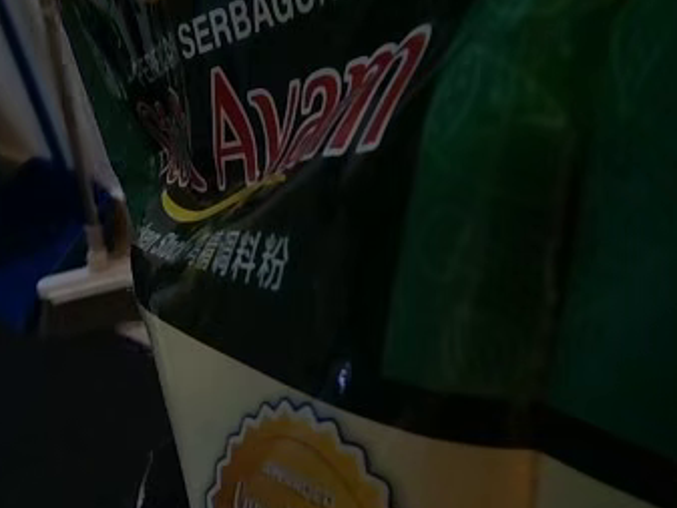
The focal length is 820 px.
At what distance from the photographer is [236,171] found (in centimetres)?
6.8

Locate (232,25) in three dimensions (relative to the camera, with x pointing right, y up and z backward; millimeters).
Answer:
(-9, 18, -67)

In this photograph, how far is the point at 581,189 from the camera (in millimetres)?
57

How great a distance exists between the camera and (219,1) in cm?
6.7

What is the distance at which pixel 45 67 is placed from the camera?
3.803 feet

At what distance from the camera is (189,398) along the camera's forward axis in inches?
2.62

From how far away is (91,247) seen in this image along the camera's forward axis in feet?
3.703

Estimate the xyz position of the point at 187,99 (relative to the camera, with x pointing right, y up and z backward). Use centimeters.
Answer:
(-1.3, 1.3, -7.2)

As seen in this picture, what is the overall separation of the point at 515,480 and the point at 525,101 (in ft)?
0.086

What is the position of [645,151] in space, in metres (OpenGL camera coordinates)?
(0.019, 0.006, -0.056)

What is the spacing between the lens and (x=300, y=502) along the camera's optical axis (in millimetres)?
62

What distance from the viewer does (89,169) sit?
4.111 ft

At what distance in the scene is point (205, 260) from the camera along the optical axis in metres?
0.067

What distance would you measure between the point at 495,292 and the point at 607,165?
11 mm
